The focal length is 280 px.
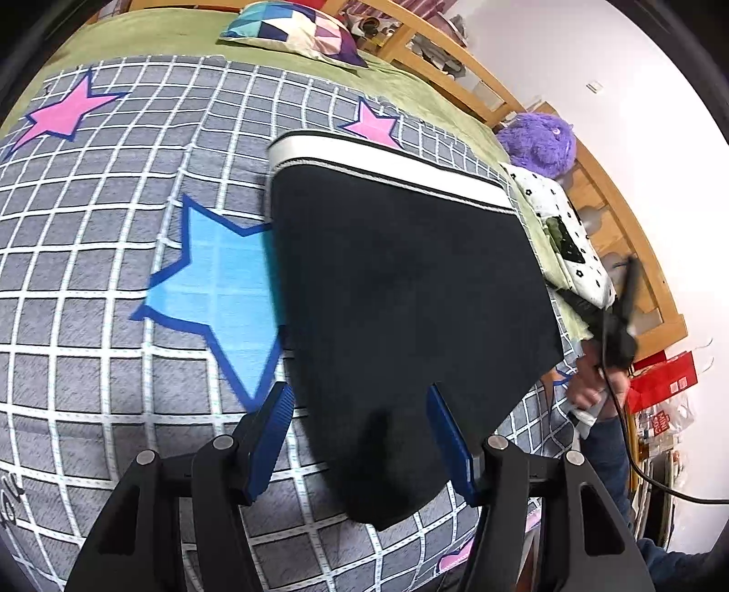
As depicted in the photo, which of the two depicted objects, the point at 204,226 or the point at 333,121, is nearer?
the point at 204,226

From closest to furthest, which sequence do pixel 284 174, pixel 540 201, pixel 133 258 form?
pixel 133 258, pixel 284 174, pixel 540 201

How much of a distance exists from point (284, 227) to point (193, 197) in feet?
0.298

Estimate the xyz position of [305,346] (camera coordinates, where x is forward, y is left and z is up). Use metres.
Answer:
(0.157, 0.031, -0.016)

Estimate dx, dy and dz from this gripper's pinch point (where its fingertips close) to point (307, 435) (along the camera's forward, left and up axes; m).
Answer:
(0.031, 0.032, -0.039)

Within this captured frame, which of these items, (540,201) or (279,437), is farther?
(540,201)

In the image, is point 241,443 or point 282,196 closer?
point 241,443

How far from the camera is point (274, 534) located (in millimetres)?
123

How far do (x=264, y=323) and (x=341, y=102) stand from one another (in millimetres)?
369

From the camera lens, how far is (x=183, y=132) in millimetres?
195

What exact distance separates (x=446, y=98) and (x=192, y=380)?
1.331 meters

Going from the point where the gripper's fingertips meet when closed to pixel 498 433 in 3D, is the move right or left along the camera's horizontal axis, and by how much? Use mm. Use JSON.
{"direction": "right", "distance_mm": 150}

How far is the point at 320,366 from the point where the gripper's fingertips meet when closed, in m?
0.033

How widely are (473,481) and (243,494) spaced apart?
0.063m

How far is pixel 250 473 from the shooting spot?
2.57 inches

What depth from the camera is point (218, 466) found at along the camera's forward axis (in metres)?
0.063

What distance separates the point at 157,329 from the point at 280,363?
0.083m

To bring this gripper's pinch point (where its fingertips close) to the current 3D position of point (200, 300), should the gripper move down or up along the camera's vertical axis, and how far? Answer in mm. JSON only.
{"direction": "up", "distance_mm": 45}

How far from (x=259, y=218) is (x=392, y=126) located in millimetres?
328

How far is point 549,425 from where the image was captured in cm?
33.6

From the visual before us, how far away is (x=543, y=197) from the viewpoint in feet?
2.660

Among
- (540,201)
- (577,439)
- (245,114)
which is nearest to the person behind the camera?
(245,114)

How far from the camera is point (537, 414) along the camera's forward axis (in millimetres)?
316

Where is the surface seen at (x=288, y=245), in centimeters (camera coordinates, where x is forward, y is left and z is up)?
(17.1, 4.6, 4.6)

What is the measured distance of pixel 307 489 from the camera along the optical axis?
0.478ft

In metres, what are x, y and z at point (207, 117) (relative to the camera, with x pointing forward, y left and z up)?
(0.217, 0.170, 0.222)

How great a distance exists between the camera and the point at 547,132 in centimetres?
82.9
